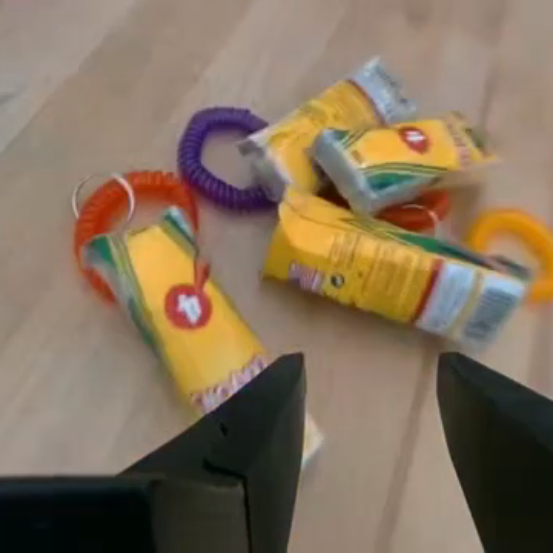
A vertical line sweeps across the photo from right to left. Which does it reach last, the yellow crayon pack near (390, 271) or the glue-stick-style tube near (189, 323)?

The glue-stick-style tube.

In a mirror-image copy of this picture, where would the yellow crayon pack be relative to the glue-stick-style tube: right or left?

Left.

